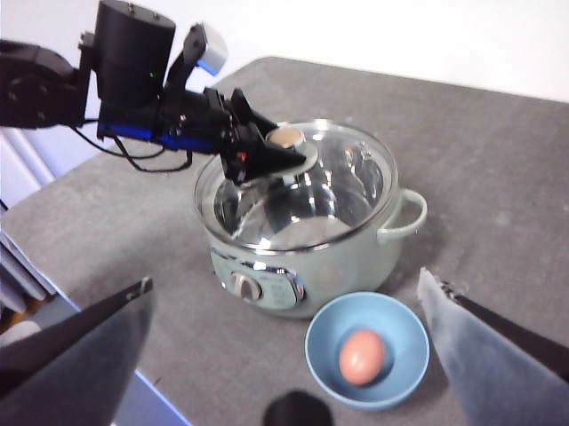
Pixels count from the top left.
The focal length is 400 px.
side shift to align with the steamer at (x=356, y=257) ... Right: 0.068 m
planar end effector move to the blue plate at (x=320, y=355) ... Right: 0.031 m / down: 0.219 m
the blue plate at (x=320, y=355) approach-axis distance ahead of gripper ... 0.220 m
claw tip to the egg at (x=361, y=355) distance ... 0.303 m
jaw tip to the lid at (x=339, y=186) distance ... 0.436 m
